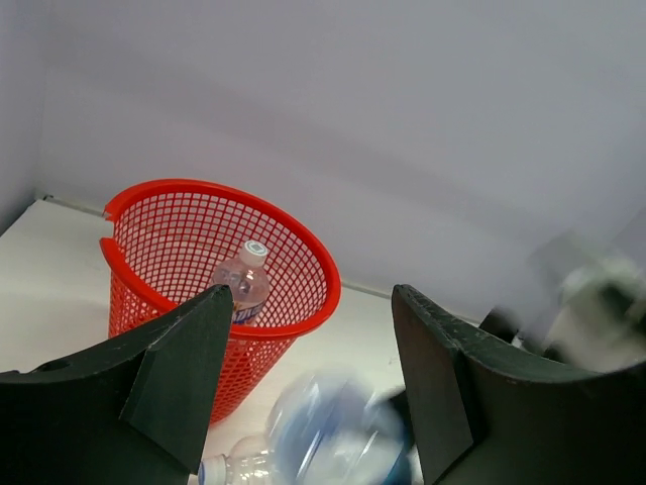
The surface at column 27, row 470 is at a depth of 53 mm.
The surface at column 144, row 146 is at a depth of 672 mm.
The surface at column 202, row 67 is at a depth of 614 mm.
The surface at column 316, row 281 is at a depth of 472 mm.
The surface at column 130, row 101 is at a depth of 630 mm.
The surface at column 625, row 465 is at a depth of 41 mm.
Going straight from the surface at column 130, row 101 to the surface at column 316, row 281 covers 439 mm.
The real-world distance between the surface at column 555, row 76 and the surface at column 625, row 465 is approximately 821 mm.
